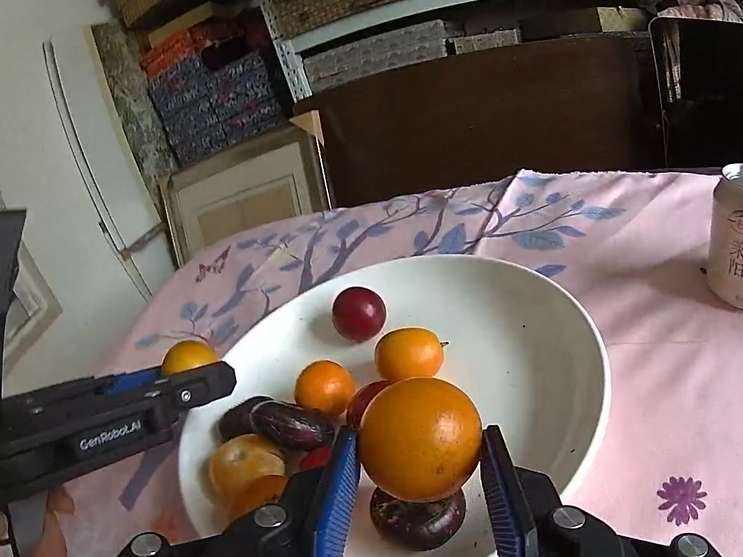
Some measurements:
Q1. If a sonar at the camera pinged, whose echo would come back first, the orange at (420, 434) or the dark fruit at (359, 313)?
A1. the orange

Q2. If the two objects were slid sideways until they lined up along the camera's line of sight, which would be blocked from view, the dark fruit at (359, 313) or the orange at (420, 434)?
A2. the dark fruit

